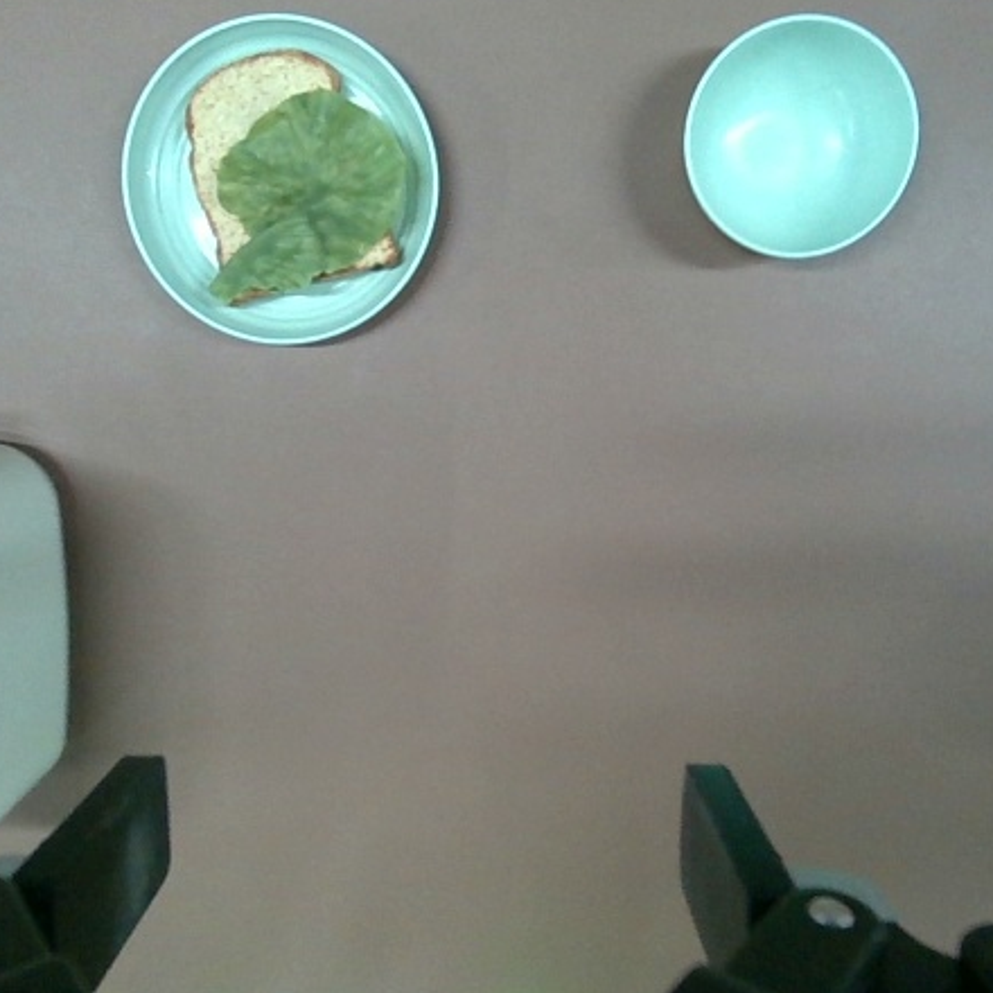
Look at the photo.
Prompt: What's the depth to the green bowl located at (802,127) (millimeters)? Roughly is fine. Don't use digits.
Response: five hundred forty-three millimetres

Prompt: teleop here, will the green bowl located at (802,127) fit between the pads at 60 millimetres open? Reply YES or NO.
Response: NO

